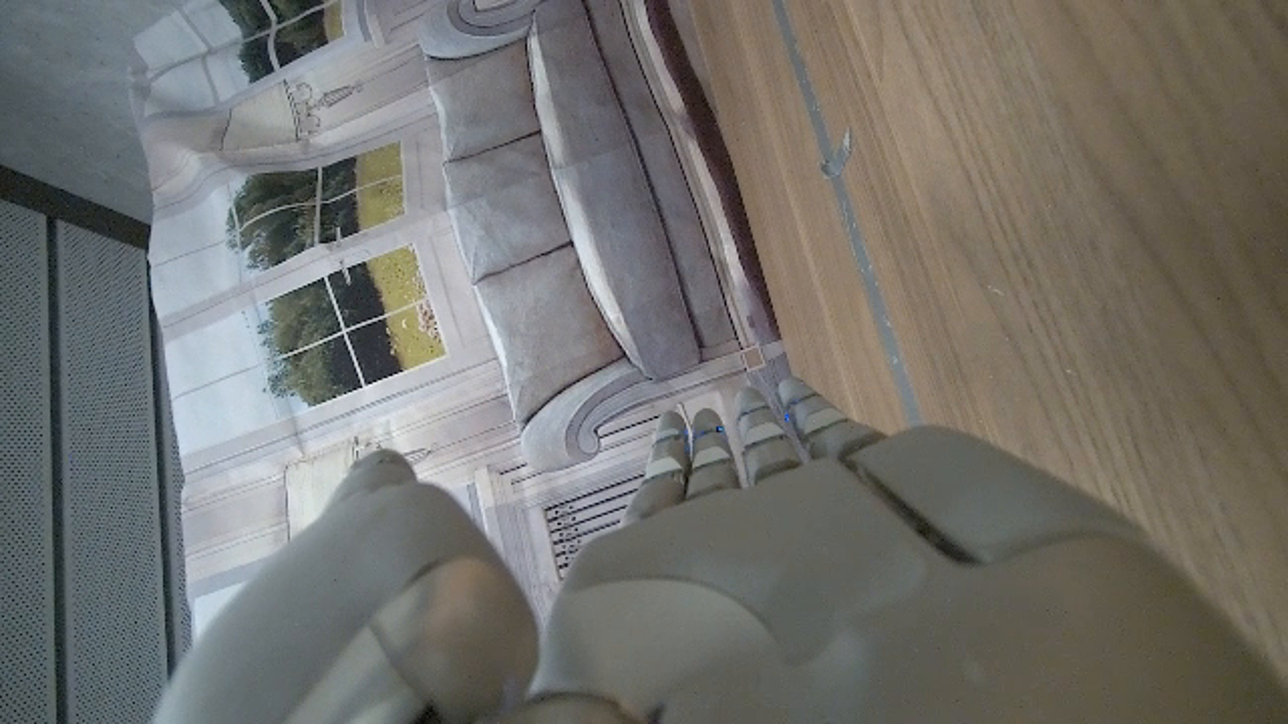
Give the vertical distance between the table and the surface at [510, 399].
approx. 36.0cm
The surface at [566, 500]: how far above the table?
approx. 30.9cm
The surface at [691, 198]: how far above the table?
approx. 6.3cm
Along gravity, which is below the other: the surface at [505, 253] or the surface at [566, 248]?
the surface at [566, 248]
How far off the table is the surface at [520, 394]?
approx. 34.5cm
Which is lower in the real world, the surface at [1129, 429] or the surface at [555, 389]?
the surface at [1129, 429]
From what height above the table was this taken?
approx. 13.9cm
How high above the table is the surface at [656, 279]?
approx. 13.4cm
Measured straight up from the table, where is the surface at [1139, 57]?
approx. 0.0cm
